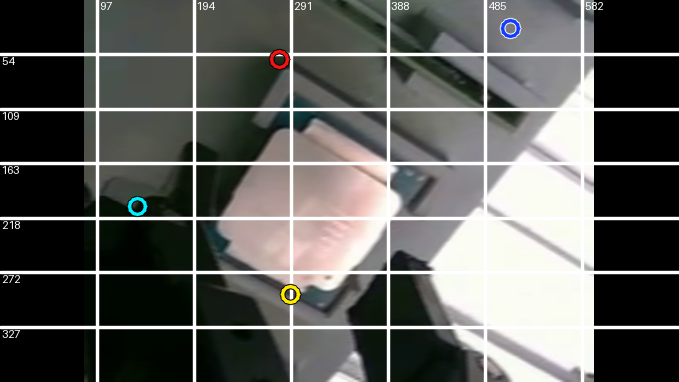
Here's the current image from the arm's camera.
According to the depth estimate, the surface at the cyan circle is 0.114 metres from the camera.
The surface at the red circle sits 0.183 metres from the camera.
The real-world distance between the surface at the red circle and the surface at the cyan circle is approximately 0.082 metres.
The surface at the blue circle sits 0.186 metres from the camera.
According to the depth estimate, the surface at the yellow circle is 0.200 metres from the camera.
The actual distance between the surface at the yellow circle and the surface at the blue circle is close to 0.097 metres.
